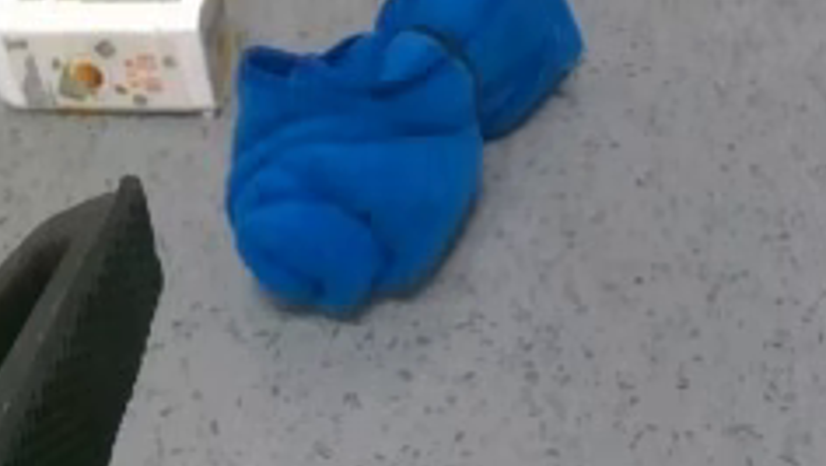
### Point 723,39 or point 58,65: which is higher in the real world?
Point 58,65

